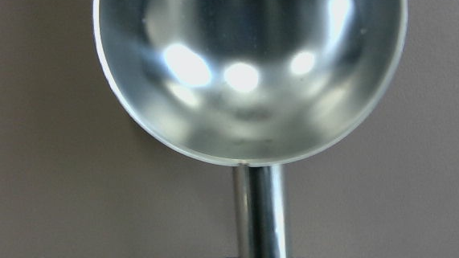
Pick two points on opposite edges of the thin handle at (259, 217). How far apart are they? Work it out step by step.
Physical size ≈ 1.6 cm
Edge pixels: (237, 219), (286, 216)
Size in the image = √((286 − 237)² + (219 − 216)²) = 49 px
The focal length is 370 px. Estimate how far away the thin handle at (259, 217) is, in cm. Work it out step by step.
Distance from the camera = focal length × physical size ÷ size in the image = 370 × 1.6 ÷ 49 = 12.1 cm
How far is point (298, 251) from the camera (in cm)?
18.4
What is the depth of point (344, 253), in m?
0.183
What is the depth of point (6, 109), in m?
0.168
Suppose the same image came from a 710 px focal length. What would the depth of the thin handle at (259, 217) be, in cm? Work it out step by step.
Distance from the camera = focal length × physical size ÷ size in the image = 710 × 1.6 ÷ 49 = 23.2 cm
